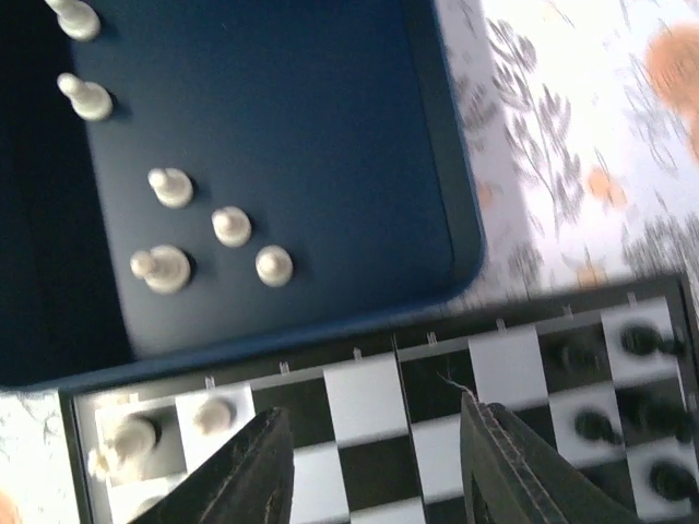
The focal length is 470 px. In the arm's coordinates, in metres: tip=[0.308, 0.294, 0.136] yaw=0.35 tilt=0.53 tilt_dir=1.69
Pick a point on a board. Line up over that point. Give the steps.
Board: at (366, 390)
Where the gripper would land: (355, 361)
Error right in the image: about 0.004 m
Error up in the image: about -0.012 m
Image right, in the arm's axes = (cos(yaw), sin(yaw)) = (cos(0.35), sin(0.35)) = (0.939, 0.343)
Image up, in the arm's axes = (-sin(yaw), cos(yaw)) = (-0.343, 0.939)
Move = error right * image right + error up * image up = 0.004 * (0.939, 0.343) + (-0.012) * (-0.343, 0.939) = (0.008, -0.010) m
Target = tip + move = (0.308, 0.294) + (0.008, -0.010) = (0.316, 0.284) m
Distance to move = sqrt(0.008^2 + (-0.010)^2) = 0.013 m
Lined up before moving (within 0.02 m)? 0.013 < 0.02, so yes
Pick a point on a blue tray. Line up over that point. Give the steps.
Blue tray: at (283, 97)
Where the gripper would land: (355, 361)
Error right in the image: about -0.034 m
Error up in the image: about 0.121 m
Image right, in the arm's axes = (cos(yaw), sin(yaw)) = (cos(0.35), sin(0.35)) = (0.939, 0.343)
Image up, in the arm's axes = (-sin(yaw), cos(yaw)) = (-0.343, 0.939)
Move = error right * image right + error up * image up = -0.034 * (0.939, 0.343) + 0.121 * (-0.343, 0.939) = (-0.073, 0.102) m
Target = tip + move = (0.308, 0.294) + (-0.073, 0.102) = (0.235, 0.396) m
Distance to move = sqrt((-0.073)^2 + 0.102^2) = 0.125 m
Lined up before moving (within 0.02 m)? 0.125 >= 0.02, so no
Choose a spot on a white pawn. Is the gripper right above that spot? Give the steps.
White pawn: at (93, 106)
Where the gripper would land: (355, 361)
Error right in the image: about -0.115 m
Error up in the image: about 0.112 m
Image right, in the arm's axes = (cos(yaw), sin(yaw)) = (cos(0.35), sin(0.35)) = (0.939, 0.343)
Image up, in the arm's axes = (-sin(yaw), cos(yaw)) = (-0.343, 0.939)
Move = error right * image right + error up * image up = -0.115 * (0.939, 0.343) + 0.112 * (-0.343, 0.939) = (-0.146, 0.066) m
Target = tip + move = (0.308, 0.294) + (-0.146, 0.066) = (0.162, 0.360) m
Distance to move = sqrt((-0.146)^2 + 0.066^2) = 0.160 m
Lined up (within 0.02 m)? 0.160 >= 0.02, so no
